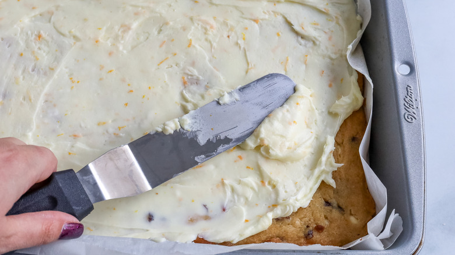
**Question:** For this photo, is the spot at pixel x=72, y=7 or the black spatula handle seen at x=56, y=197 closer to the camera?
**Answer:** The black spatula handle seen at x=56, y=197

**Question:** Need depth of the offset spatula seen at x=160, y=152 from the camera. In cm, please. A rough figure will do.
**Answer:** 42 cm

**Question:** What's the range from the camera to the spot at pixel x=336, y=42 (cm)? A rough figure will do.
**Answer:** 47 cm

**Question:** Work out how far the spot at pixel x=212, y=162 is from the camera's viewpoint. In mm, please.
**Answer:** 427 mm

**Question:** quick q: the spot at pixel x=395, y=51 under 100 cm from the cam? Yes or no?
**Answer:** Yes

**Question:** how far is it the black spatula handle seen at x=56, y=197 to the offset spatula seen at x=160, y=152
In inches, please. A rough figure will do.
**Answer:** 3 in

